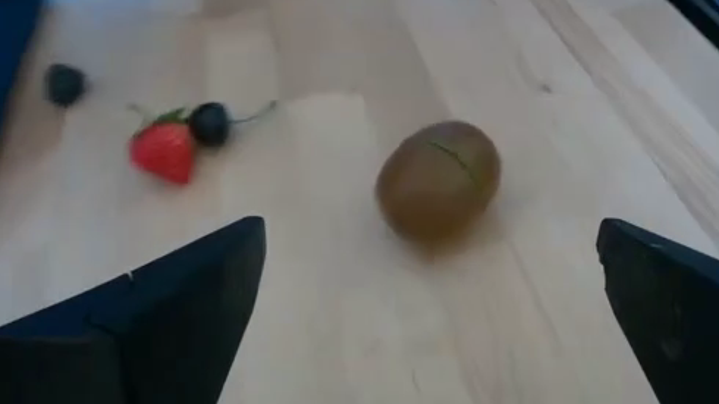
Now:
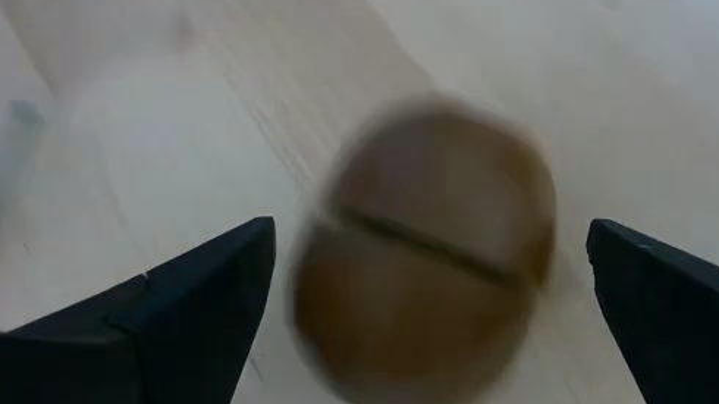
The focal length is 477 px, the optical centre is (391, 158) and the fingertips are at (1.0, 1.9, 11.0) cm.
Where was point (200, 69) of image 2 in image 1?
[354, 107]
